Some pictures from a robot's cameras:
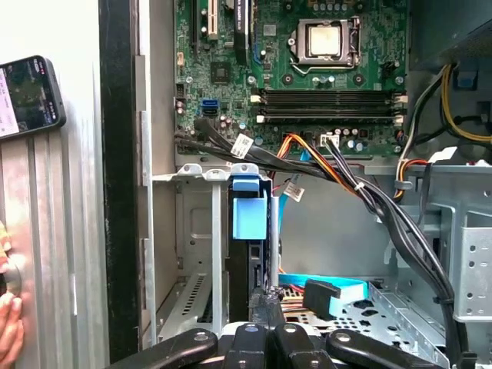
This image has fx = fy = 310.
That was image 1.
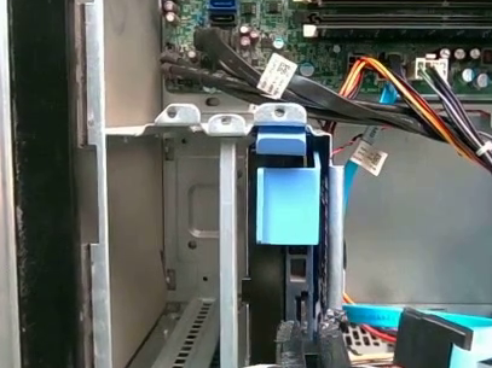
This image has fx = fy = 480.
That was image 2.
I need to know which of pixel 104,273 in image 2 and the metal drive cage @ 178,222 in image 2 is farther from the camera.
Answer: The metal drive cage @ 178,222 in image 2.
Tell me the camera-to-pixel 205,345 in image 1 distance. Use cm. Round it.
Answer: About 10 centimetres.
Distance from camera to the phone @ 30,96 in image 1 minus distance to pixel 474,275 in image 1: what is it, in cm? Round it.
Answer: About 14 centimetres.
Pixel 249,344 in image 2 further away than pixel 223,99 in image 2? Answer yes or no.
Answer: No.
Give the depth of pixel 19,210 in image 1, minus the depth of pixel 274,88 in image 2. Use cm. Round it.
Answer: 12 centimetres.
